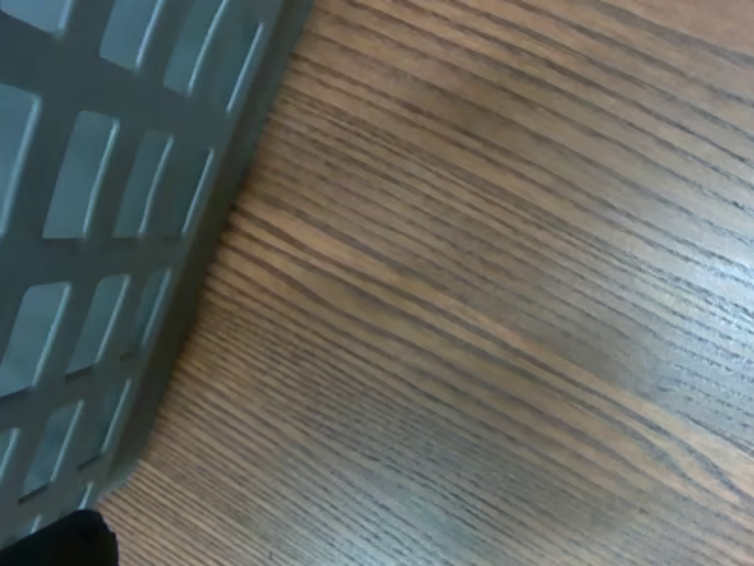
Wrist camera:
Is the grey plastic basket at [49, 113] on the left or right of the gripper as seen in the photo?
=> left
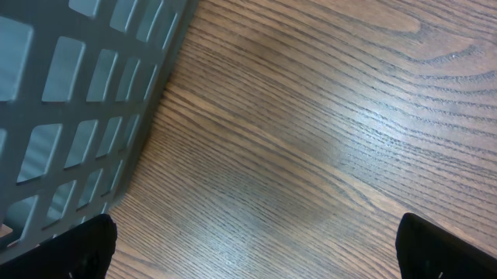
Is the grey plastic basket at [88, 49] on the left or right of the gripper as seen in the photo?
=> left
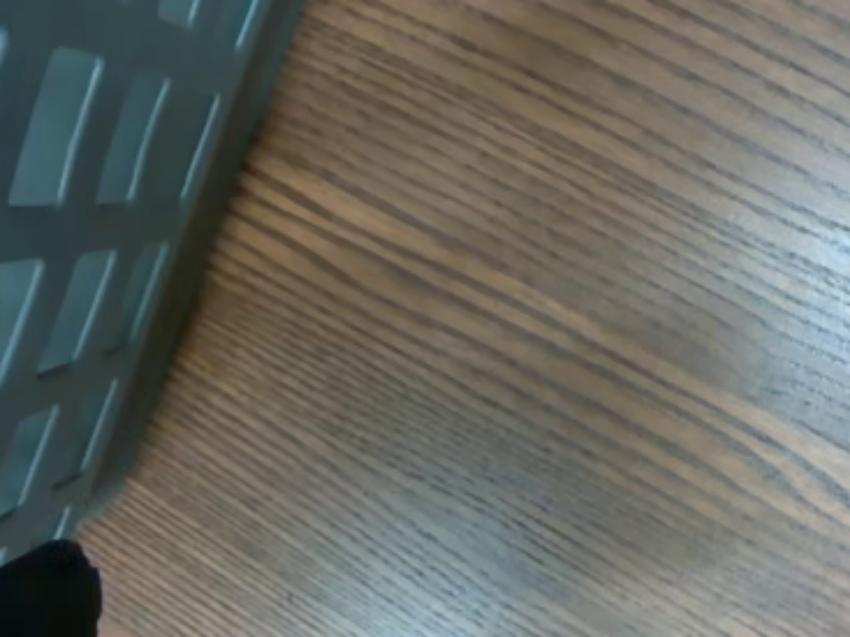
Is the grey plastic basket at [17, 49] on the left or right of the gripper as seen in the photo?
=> left
